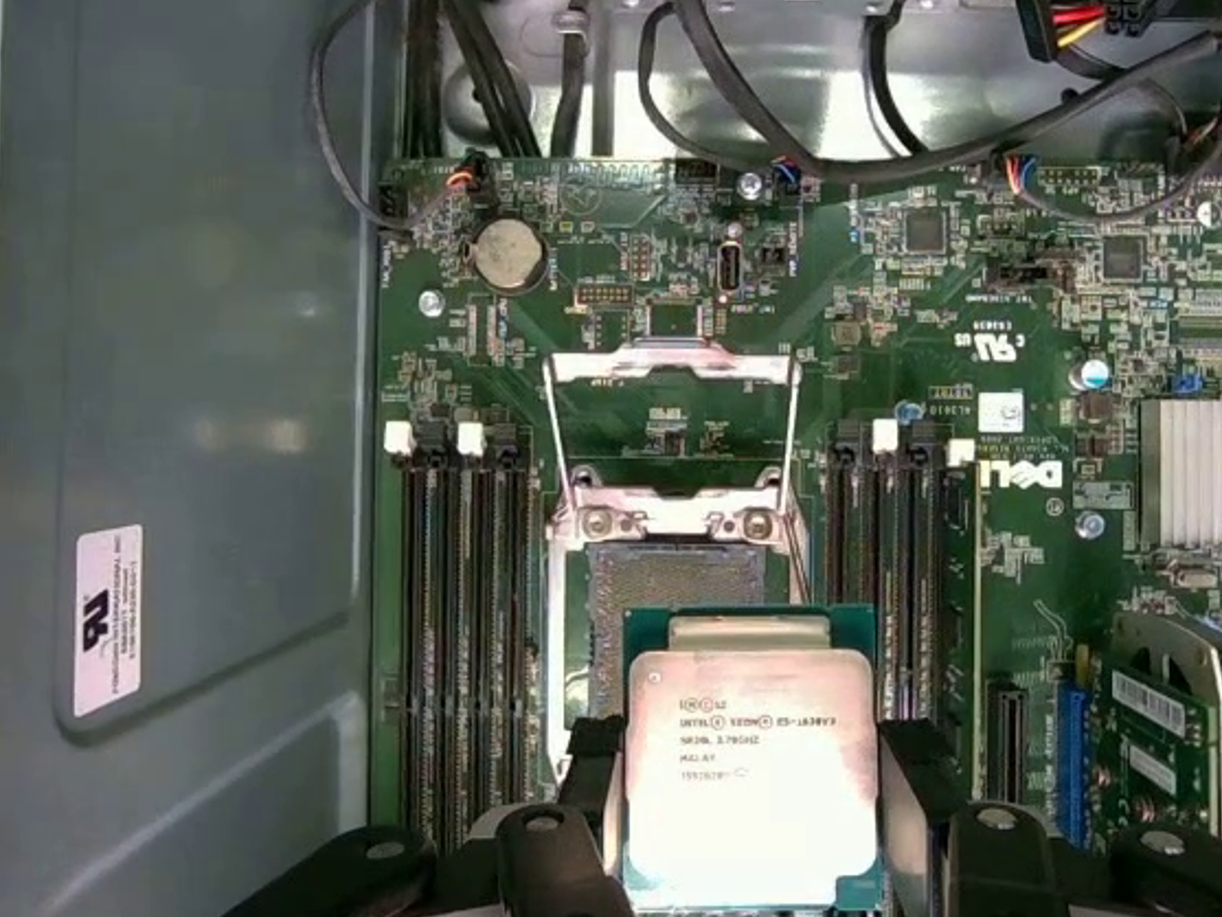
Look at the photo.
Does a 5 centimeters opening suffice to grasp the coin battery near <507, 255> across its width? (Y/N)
Y
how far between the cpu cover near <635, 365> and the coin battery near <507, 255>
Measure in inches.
1.9
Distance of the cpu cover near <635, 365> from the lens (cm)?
25.6
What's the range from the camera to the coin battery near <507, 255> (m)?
0.254
